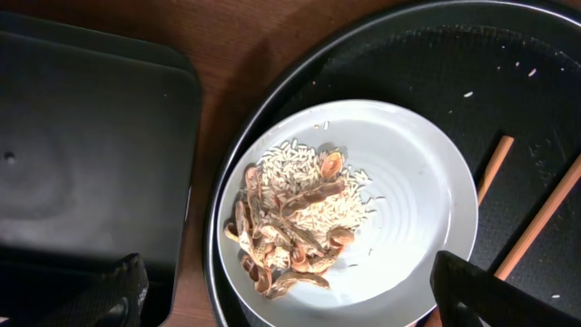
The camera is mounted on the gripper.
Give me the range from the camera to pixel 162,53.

7.7 in

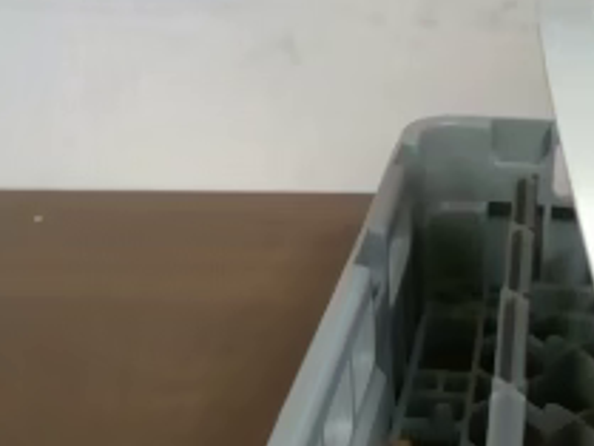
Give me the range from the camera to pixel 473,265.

18.1 in

